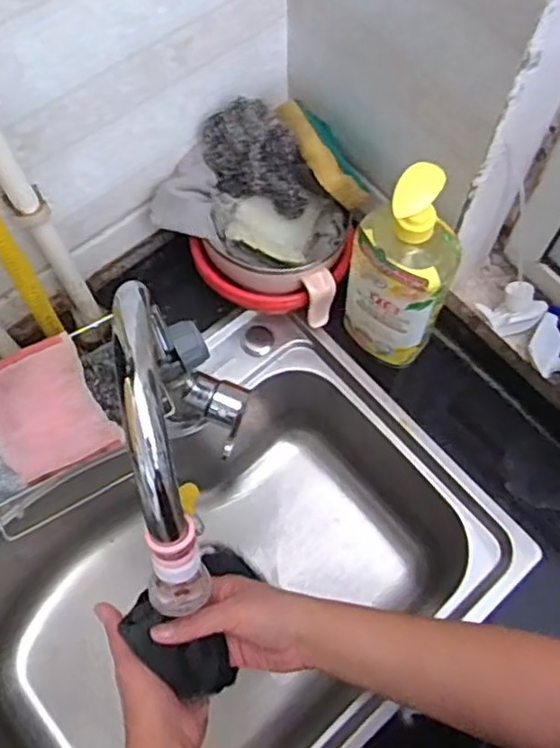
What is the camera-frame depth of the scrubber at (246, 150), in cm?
68.4
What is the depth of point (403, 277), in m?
0.607
